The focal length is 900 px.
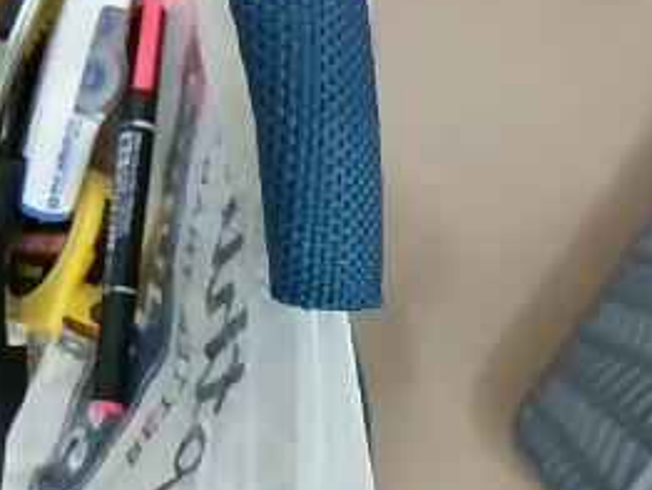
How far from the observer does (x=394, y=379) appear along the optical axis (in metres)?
0.341

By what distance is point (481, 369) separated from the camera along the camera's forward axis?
13.50 inches

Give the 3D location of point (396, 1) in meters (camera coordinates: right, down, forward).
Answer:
(0.027, -0.092, 0.330)

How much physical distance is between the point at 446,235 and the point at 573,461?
0.111 metres

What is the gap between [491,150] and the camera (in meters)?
0.337

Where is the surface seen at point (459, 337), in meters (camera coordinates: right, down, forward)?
(0.051, 0.035, 0.341)

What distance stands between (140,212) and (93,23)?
0.058 m

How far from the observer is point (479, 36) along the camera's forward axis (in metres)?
0.333

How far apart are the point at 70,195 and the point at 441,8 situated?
15.6cm

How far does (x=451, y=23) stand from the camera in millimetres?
332

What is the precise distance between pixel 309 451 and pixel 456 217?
21.4 cm

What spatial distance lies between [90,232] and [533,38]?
0.181 m

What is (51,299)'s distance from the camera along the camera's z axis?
0.272 metres

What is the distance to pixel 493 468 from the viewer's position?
1.138ft

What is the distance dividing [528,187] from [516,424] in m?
0.090

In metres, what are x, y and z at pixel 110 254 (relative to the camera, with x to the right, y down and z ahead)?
(-0.064, 0.002, 0.264)

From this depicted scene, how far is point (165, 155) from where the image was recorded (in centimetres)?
26.9

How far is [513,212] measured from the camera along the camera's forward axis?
0.339 meters
